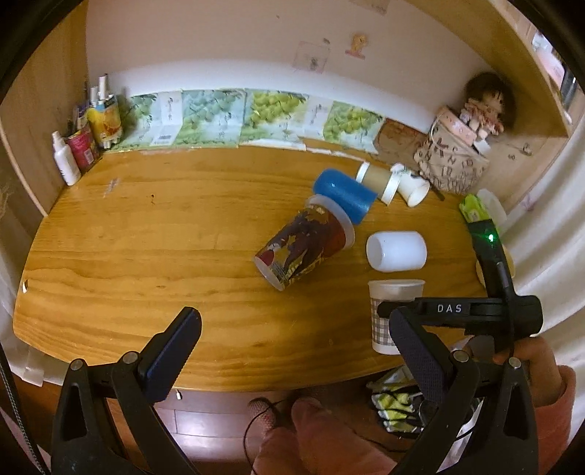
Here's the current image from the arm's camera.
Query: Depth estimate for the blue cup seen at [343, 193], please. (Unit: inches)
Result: Looking through the camera, the blue cup seen at [343, 193] is about 13.9 in away.
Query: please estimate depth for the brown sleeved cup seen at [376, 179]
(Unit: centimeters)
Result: Looking through the camera, the brown sleeved cup seen at [376, 179] is about 40.3 cm away.
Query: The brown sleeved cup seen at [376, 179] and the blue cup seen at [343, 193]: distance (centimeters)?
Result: As the crow flies, the brown sleeved cup seen at [376, 179] to the blue cup seen at [343, 193] is 10.4 cm.
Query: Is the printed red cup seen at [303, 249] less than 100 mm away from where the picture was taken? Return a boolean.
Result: false
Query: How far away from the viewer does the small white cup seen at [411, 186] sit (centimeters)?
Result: Relative to the camera, the small white cup seen at [411, 186] sits at a depth of 42.0 cm.
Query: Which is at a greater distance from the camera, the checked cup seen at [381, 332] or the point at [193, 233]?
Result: Between the checked cup seen at [381, 332] and the point at [193, 233], the one lying at greater depth is the point at [193, 233].
